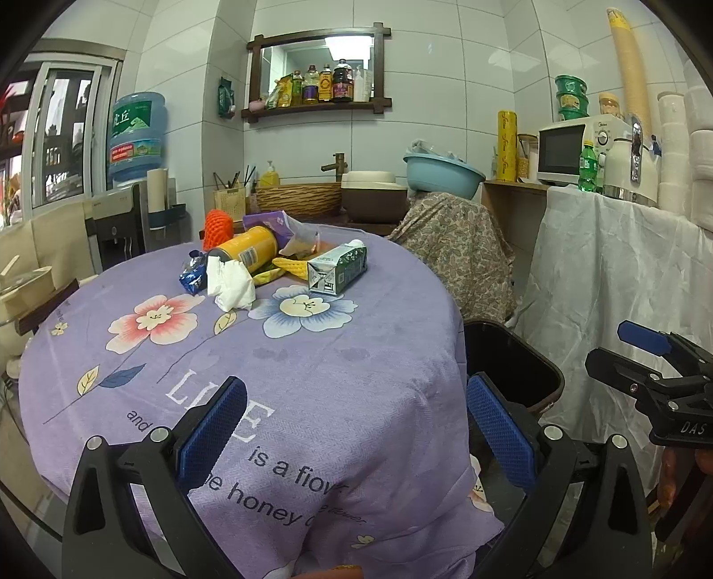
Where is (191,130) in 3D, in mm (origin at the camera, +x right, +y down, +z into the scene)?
(-708, -719, 844)

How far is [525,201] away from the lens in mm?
1135

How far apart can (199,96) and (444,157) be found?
1054mm

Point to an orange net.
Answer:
(219, 227)

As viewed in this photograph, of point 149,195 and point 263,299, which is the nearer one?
point 263,299

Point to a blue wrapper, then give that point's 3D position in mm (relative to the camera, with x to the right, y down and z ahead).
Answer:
[193,277], at (-255, -33, 370)

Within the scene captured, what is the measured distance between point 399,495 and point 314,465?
97 mm

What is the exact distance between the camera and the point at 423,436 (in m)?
0.204

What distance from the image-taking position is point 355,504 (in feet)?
0.548

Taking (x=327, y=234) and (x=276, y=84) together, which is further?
(x=276, y=84)

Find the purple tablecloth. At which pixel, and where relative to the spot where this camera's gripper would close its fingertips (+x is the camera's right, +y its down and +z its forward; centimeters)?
(312, 383), offset (-3.8, 3.6, 8.9)

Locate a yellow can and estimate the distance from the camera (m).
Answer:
[247, 250], 0.389 m

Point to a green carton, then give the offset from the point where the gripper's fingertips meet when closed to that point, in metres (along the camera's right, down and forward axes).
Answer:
(339, 270), offset (-0.025, -0.073, 0.236)

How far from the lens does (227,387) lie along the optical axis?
96mm

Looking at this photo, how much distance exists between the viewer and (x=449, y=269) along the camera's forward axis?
0.966 m

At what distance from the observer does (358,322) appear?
1.032 feet

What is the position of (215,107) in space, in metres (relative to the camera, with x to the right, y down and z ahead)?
(-0.641, -0.864, 0.888)

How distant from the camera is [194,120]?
82.4cm

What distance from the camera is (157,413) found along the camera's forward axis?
166 mm

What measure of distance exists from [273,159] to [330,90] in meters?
0.470

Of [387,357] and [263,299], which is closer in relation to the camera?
[387,357]

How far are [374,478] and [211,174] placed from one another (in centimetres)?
125.7

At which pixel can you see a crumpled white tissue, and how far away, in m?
(232, 283), 0.325 m
